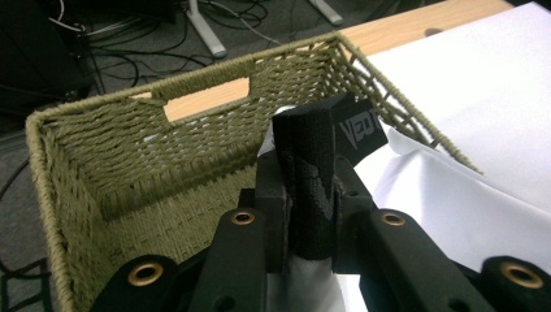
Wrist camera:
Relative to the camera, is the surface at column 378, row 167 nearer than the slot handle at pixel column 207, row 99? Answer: yes
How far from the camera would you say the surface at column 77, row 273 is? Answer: 0.160 m, roughly.
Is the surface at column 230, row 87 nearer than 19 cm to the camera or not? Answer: no
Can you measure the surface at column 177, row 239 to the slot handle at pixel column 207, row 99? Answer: My estimate is 0.201 m.
